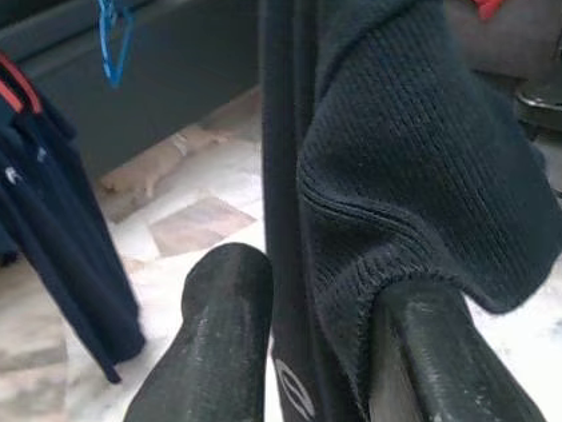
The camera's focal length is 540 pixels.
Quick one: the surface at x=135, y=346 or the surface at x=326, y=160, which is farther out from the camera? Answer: the surface at x=135, y=346
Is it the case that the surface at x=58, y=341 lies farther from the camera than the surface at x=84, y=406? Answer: yes
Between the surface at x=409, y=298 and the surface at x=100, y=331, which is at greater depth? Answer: the surface at x=100, y=331
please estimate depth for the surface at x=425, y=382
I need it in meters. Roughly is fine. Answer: 0.06 m
